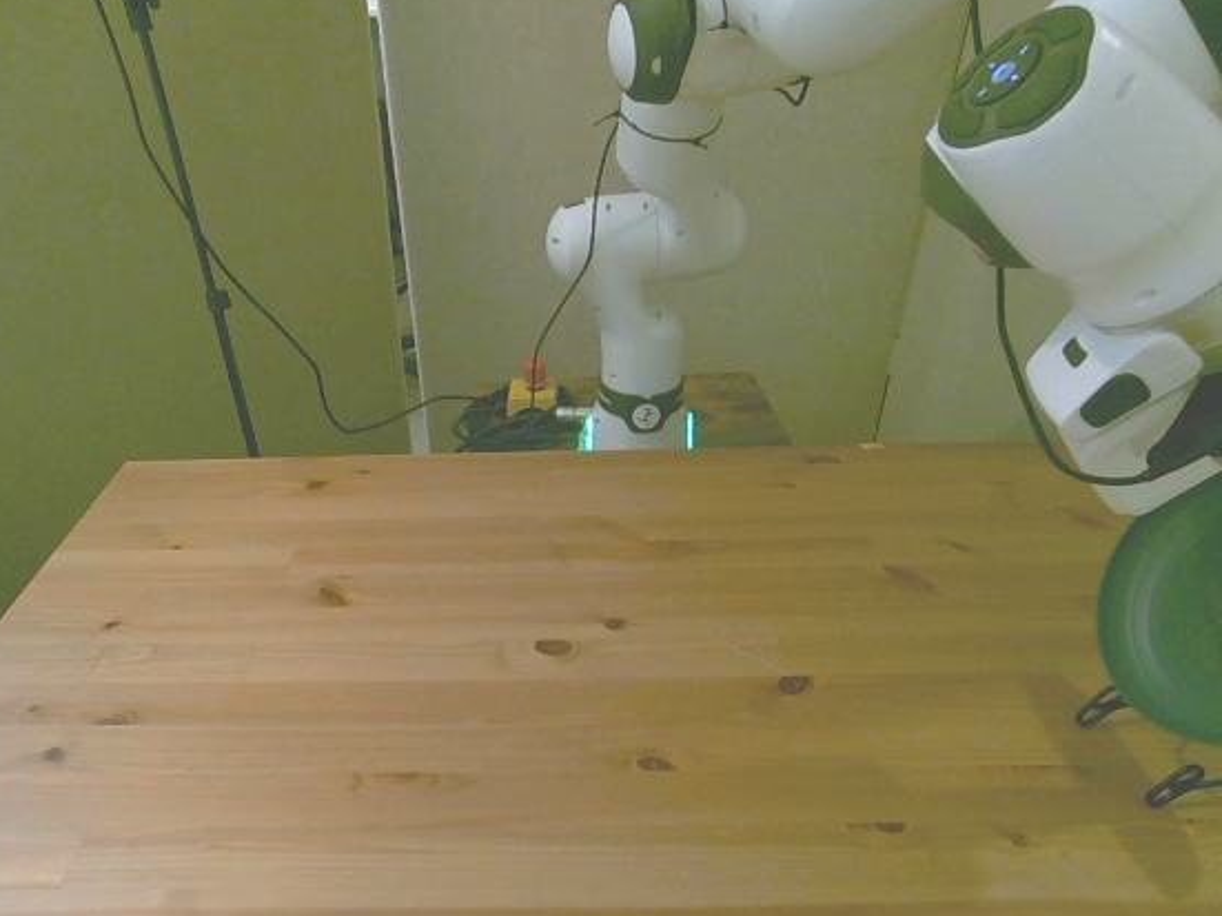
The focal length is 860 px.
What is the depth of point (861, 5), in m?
0.565
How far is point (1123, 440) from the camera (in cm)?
46.3
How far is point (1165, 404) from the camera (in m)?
0.436
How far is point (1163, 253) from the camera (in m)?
0.380
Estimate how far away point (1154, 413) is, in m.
0.440
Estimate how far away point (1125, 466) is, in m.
0.473
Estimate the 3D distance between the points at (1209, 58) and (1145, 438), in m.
0.183
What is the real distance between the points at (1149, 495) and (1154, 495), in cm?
0.2
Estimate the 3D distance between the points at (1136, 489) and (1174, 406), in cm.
5.2
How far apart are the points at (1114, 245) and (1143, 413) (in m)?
0.108
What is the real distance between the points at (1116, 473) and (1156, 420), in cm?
3.4
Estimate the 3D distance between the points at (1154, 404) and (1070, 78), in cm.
17.9
